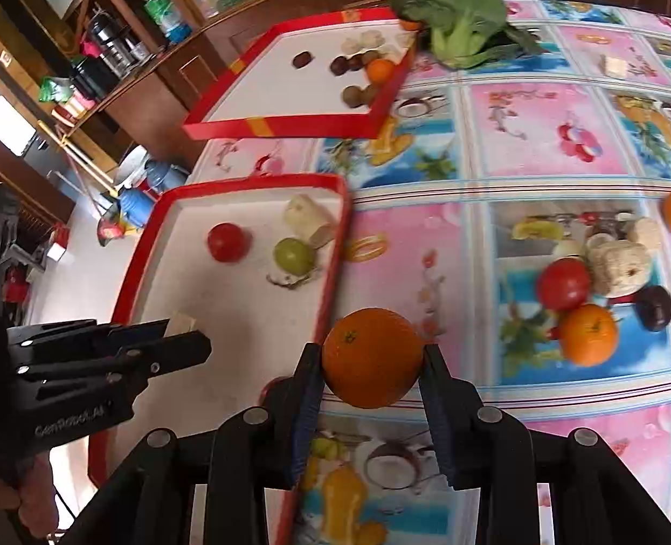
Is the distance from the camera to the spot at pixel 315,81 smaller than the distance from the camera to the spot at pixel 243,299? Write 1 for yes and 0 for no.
0
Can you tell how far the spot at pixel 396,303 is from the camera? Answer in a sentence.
I'd estimate 21.3 cm.
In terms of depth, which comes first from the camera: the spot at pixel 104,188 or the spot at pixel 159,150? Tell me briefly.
Should be the spot at pixel 159,150.
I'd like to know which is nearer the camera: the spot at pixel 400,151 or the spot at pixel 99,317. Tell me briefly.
The spot at pixel 400,151, it seems.
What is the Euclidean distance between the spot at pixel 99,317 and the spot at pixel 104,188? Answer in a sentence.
That's roughly 79.0 cm.
